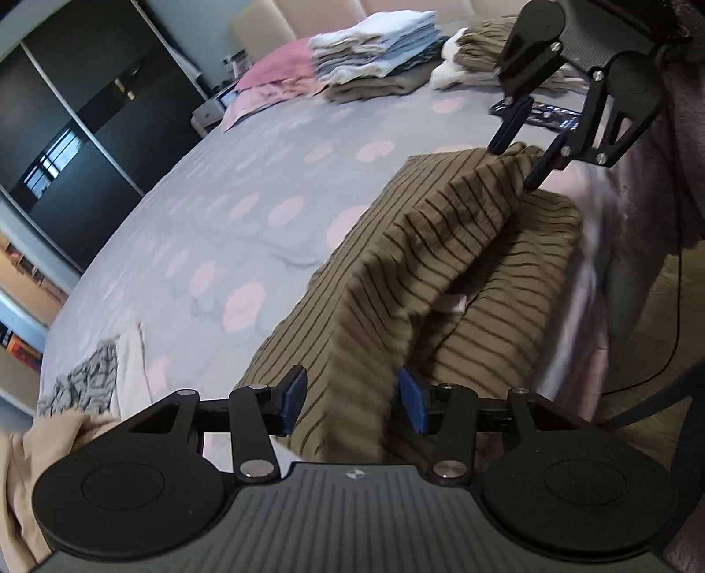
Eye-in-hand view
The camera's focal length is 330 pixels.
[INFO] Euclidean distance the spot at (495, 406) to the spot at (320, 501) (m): 0.063
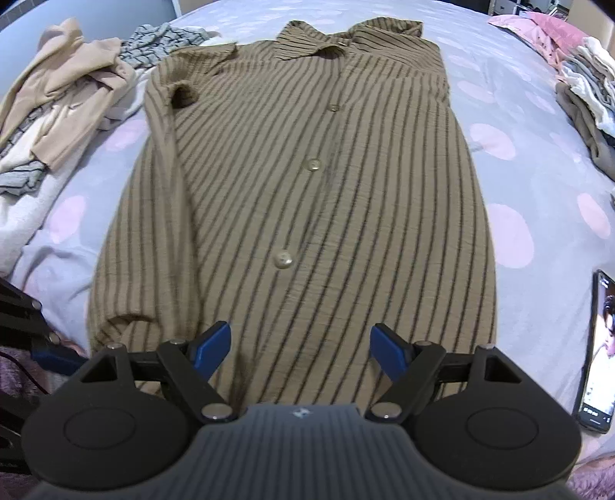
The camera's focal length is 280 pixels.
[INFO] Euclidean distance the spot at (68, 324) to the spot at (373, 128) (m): 0.385
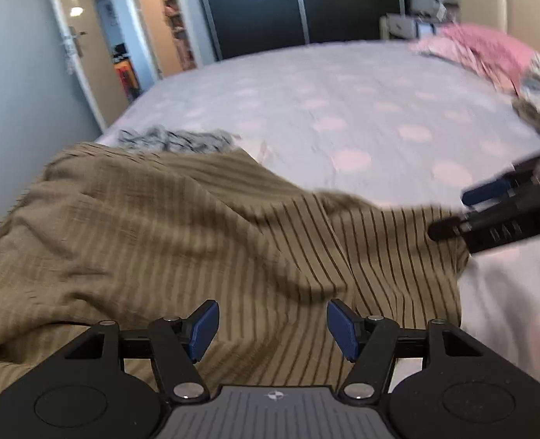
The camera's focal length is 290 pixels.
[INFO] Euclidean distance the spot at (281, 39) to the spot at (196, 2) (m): 0.723
